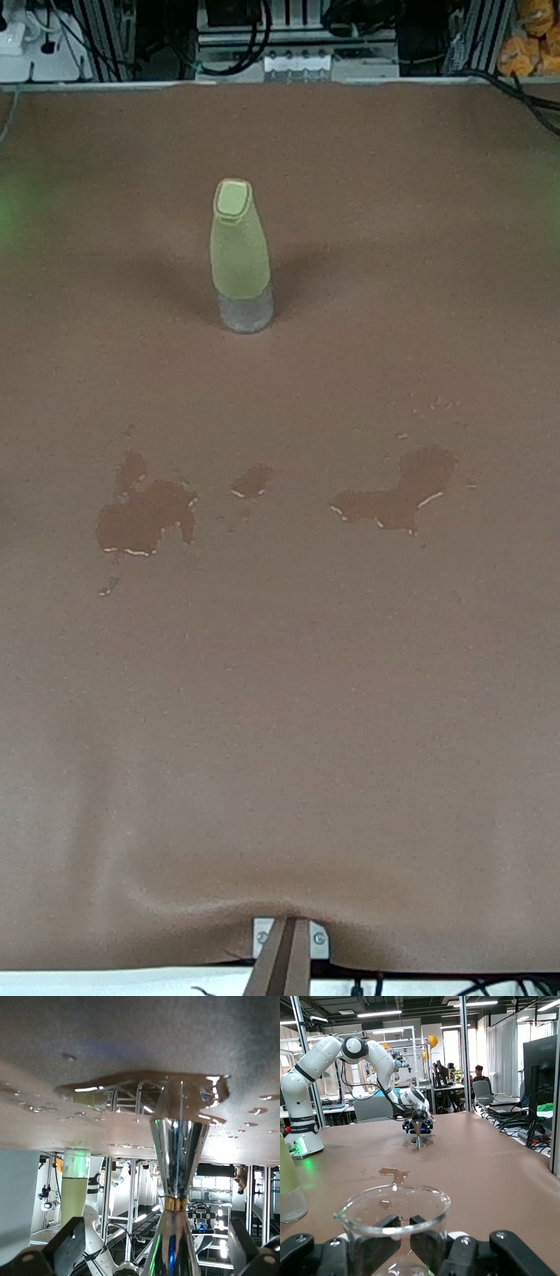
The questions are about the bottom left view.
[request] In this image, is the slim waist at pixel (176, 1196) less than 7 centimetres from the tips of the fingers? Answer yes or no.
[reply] yes
